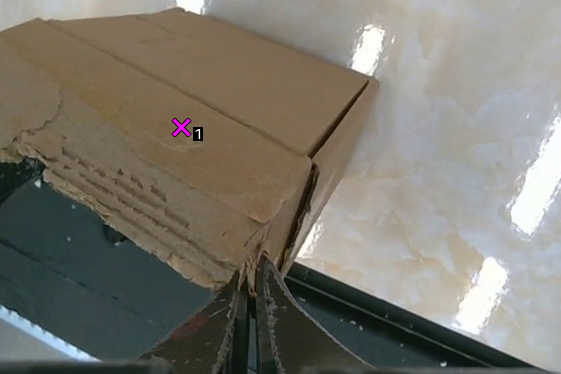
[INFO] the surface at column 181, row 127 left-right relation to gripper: left
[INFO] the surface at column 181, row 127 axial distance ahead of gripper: 2.9 cm
